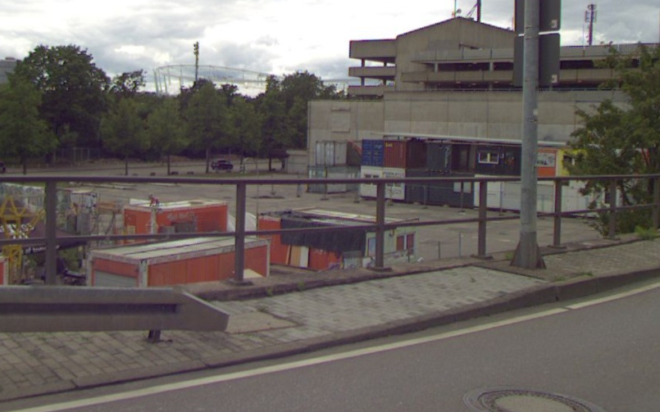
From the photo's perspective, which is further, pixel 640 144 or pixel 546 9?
pixel 640 144

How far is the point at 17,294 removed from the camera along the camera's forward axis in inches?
1007

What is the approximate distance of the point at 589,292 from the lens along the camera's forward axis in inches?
392

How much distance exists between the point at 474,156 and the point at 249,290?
195ft

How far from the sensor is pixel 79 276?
3235 centimetres

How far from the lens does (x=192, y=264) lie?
2458cm

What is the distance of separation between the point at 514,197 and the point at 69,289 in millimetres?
50553

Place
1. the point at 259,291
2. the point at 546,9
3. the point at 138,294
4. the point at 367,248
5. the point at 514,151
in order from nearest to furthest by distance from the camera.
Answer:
the point at 546,9 → the point at 138,294 → the point at 259,291 → the point at 367,248 → the point at 514,151

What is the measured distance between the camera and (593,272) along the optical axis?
10206 millimetres

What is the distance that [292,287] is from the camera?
35665mm

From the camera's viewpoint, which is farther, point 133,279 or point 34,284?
point 34,284

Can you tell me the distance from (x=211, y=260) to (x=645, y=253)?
15134 mm

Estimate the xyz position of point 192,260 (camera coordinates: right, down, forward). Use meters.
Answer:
(-4.23, 1.58, 24.52)

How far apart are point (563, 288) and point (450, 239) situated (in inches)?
1750

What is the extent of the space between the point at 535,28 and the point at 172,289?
16.3 metres

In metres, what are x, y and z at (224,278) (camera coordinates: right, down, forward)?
(-3.42, 2.22, 25.98)

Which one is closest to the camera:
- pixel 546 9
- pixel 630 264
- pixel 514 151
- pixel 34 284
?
pixel 546 9

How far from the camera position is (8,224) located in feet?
97.2

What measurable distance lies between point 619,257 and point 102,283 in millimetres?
16316

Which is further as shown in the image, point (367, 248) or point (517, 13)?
point (367, 248)

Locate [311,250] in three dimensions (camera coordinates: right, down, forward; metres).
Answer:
(-0.94, 1.91, 37.26)

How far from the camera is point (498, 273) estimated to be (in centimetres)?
985

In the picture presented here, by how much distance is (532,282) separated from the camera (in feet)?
30.7
